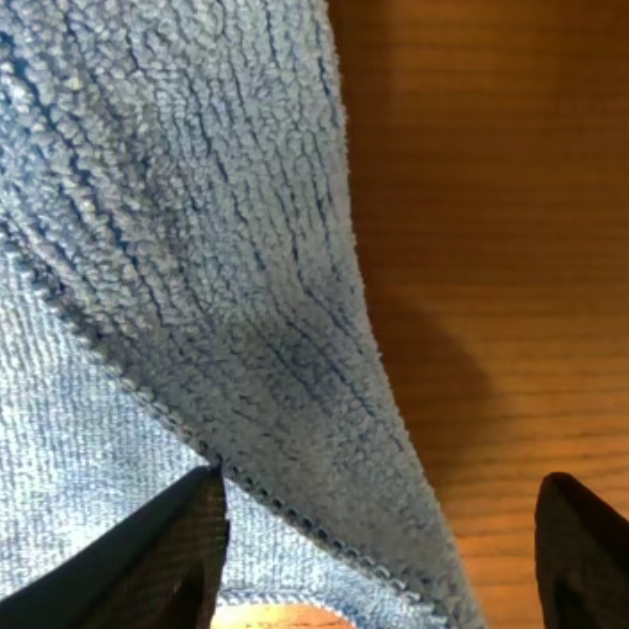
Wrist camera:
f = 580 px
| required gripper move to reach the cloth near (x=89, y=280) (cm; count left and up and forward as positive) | (6.2, 2.5, 4.2) |
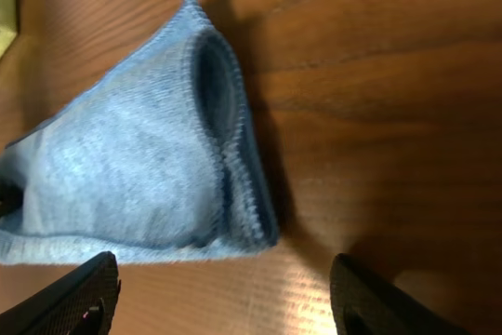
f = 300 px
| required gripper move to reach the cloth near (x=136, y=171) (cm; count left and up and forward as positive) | (4.1, 0.8, 6.0) |
